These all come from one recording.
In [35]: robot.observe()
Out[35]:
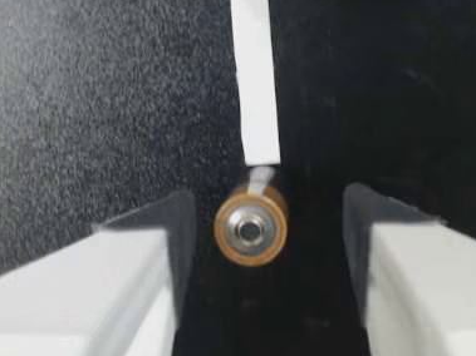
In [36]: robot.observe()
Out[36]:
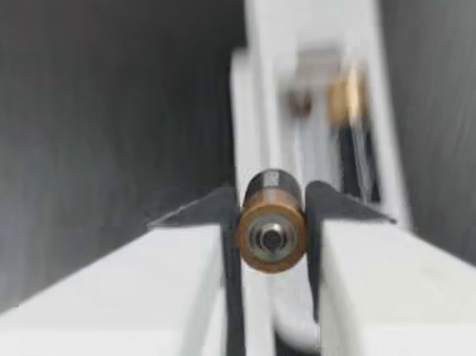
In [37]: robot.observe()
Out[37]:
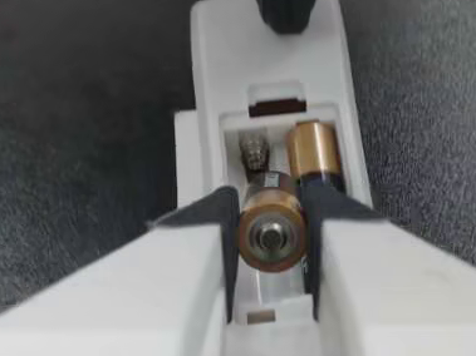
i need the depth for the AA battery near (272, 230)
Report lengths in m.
0.125m
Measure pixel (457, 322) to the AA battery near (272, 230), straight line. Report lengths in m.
0.060m
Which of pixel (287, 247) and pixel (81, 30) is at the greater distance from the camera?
pixel (81, 30)
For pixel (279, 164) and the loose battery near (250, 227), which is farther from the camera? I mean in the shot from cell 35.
pixel (279, 164)
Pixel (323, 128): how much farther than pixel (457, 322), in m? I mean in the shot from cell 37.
0.150m
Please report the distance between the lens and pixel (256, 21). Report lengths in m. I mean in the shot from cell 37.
0.234m
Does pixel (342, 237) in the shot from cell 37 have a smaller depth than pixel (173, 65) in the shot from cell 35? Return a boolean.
true
